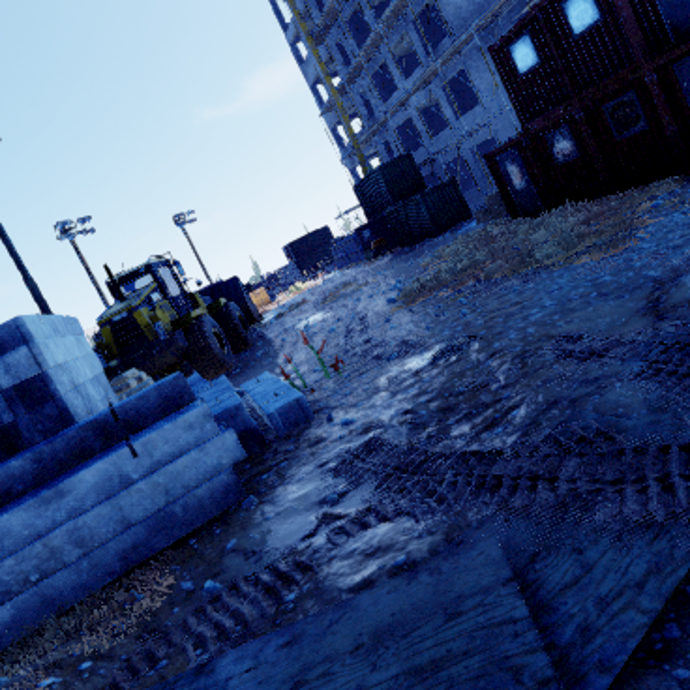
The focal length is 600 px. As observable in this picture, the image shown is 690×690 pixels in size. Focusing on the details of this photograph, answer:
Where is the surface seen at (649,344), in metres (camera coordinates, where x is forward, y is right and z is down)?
(5.50, 2.86, -0.02)

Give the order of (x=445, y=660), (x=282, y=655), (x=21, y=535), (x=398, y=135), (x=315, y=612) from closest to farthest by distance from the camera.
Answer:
(x=445, y=660) < (x=282, y=655) < (x=315, y=612) < (x=21, y=535) < (x=398, y=135)

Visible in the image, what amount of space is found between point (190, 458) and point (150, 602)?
156 centimetres

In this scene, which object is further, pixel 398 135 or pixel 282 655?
pixel 398 135

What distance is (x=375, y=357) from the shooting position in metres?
10.3

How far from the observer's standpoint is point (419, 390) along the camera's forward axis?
7505 mm

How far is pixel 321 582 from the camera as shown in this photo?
14.3ft

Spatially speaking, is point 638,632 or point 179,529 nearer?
point 638,632

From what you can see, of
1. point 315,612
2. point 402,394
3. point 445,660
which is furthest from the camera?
point 402,394

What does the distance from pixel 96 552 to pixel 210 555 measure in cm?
145

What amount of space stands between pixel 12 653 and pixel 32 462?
72.3 inches

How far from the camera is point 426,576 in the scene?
3.74 meters

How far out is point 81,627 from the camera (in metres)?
5.59

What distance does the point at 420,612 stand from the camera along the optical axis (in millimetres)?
3444

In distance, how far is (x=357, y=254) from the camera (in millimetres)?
47703

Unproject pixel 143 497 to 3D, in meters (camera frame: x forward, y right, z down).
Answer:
(6.54, -2.10, 1.59)

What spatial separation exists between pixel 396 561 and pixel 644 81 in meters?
12.8

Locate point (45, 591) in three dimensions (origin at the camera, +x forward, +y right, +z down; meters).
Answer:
(6.24, -2.94, 2.42)

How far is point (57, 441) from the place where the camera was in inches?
270

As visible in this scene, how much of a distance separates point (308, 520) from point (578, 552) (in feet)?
9.22

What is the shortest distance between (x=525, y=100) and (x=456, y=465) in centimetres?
1461

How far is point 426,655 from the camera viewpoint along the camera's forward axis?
3106mm
